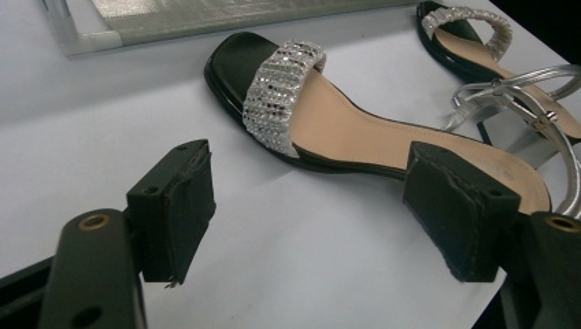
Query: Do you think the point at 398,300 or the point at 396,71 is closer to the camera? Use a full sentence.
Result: From the camera's viewpoint, the closer of the point at 398,300 and the point at 396,71 is the point at 398,300.
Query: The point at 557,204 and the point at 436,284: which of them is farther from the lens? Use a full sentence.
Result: In this photo, of the point at 557,204 and the point at 436,284, the more distant one is the point at 557,204.
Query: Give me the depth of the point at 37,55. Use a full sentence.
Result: The photo places the point at 37,55 at a depth of 18.6 centimetres.
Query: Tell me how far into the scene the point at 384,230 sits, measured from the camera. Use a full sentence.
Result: Seen from the camera, the point at 384,230 lies at a depth of 19.9 centimetres.
